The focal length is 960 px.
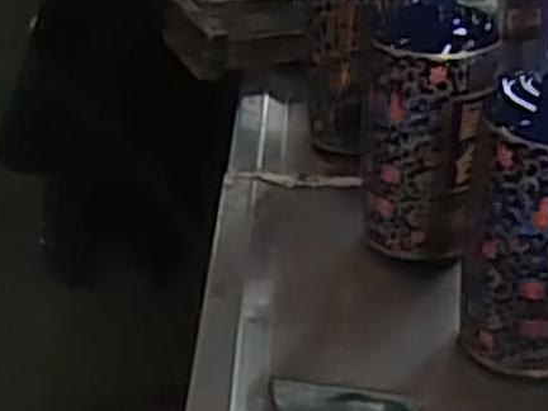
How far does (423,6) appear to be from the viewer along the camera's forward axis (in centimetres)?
58.9

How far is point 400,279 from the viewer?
2.175ft

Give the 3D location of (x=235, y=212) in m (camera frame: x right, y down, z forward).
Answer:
(-0.028, 0.005, 0.712)

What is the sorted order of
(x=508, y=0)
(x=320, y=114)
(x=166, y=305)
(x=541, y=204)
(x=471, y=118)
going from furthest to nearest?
(x=166, y=305), (x=508, y=0), (x=320, y=114), (x=471, y=118), (x=541, y=204)

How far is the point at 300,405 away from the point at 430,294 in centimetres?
16.9

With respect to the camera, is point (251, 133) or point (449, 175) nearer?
point (449, 175)

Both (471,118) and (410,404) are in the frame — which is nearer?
(410,404)

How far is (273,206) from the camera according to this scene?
2.356 ft

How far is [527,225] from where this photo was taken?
1.616 feet

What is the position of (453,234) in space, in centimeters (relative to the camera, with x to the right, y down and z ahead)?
(12.0, 1.9, 63.3)

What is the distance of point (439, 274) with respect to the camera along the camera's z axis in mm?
642

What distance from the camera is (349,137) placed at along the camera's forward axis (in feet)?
2.523

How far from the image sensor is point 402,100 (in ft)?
1.916

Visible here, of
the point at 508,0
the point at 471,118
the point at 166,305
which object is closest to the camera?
the point at 471,118

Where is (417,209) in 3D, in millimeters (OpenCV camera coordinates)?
(93, 3, 617)

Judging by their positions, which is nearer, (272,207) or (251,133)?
(272,207)

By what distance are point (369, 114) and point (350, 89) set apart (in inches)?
5.34

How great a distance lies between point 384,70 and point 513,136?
0.120 meters

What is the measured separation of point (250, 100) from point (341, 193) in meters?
0.195

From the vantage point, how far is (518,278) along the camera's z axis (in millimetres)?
507

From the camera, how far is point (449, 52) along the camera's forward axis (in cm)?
56.5

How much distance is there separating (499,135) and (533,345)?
0.122 meters

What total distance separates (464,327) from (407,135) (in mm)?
124
